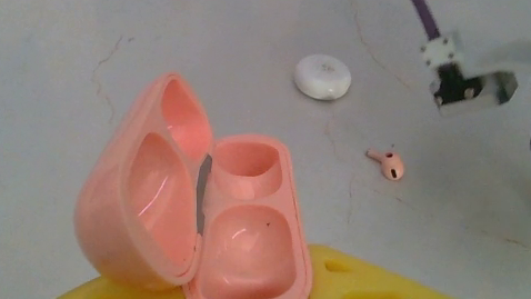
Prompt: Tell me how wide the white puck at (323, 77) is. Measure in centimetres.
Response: It's about 4.8 cm across.

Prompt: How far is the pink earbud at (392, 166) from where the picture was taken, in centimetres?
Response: It's roughly 31.3 cm from the lens.

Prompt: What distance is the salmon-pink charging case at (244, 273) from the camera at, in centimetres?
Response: It's about 7.4 cm away.

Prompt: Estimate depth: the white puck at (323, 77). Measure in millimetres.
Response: The depth is 374 mm.

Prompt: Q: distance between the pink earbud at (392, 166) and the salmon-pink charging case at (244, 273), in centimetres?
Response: Best guess: 26.2 cm.

